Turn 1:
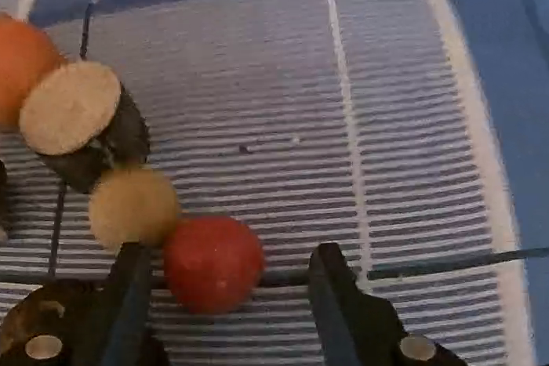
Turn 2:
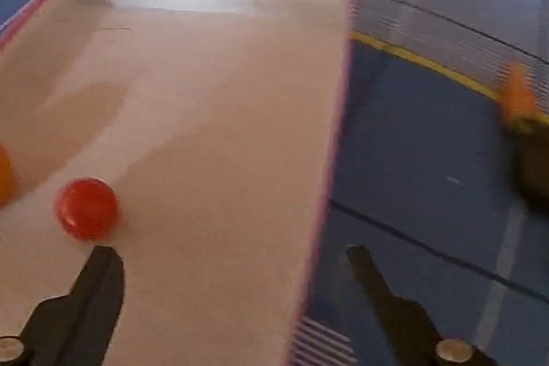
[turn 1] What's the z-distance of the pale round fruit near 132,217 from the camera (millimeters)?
approx. 117 mm
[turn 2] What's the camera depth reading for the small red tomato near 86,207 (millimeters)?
approx. 177 mm
